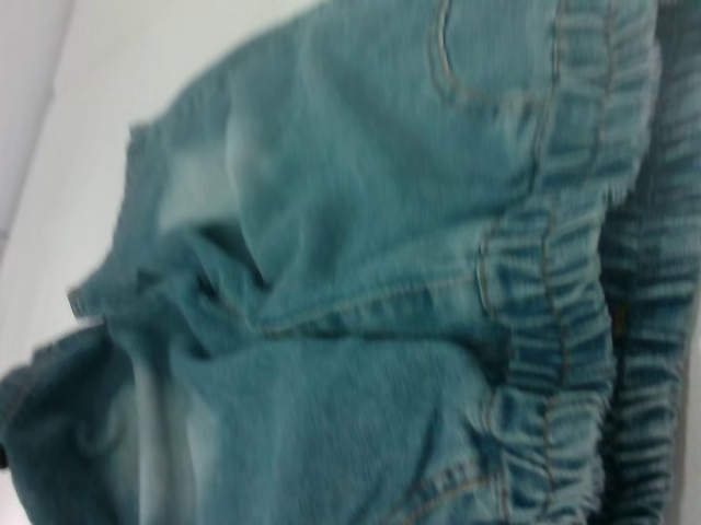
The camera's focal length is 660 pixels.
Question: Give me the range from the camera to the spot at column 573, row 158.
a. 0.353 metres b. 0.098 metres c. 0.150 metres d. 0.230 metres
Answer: d. 0.230 metres

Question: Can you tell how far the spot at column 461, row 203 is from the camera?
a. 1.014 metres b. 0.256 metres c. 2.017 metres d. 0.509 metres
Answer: b. 0.256 metres

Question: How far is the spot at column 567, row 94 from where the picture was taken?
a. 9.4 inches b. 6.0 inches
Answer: a. 9.4 inches

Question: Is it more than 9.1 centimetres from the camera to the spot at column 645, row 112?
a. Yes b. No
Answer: a. Yes

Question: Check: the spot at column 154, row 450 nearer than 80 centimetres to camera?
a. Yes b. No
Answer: a. Yes

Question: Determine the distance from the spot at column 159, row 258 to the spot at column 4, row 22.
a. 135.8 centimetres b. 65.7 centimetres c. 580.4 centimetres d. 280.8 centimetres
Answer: b. 65.7 centimetres

